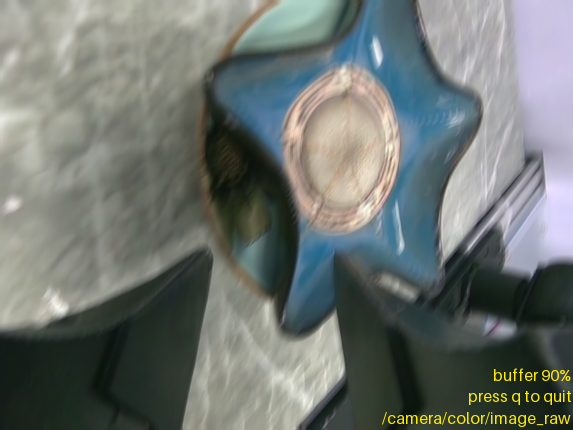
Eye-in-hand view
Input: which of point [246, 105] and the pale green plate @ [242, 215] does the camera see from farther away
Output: The pale green plate @ [242, 215]
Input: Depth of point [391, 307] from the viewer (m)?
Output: 0.086 metres
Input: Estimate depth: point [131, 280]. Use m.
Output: 0.200 metres
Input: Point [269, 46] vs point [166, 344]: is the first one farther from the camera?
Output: Yes
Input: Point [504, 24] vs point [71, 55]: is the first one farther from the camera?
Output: Yes
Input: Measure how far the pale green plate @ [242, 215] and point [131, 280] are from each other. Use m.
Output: 0.073 metres
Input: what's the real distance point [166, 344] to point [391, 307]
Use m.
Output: 0.060 metres
